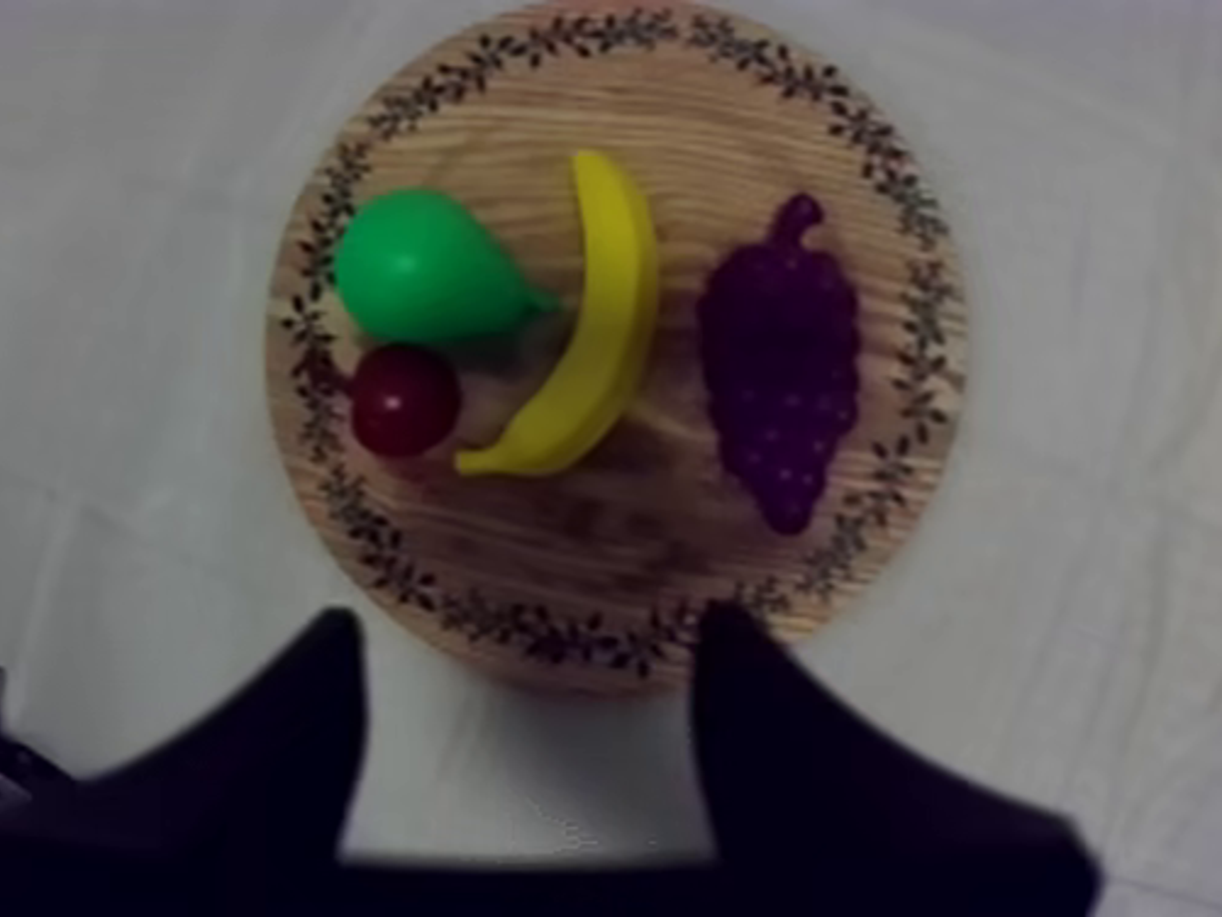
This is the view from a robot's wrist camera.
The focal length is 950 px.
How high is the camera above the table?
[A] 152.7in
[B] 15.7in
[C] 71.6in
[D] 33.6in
B
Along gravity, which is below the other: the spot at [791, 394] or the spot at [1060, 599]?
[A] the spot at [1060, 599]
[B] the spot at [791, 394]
A
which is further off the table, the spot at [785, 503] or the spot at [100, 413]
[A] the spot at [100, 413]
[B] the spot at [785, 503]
B
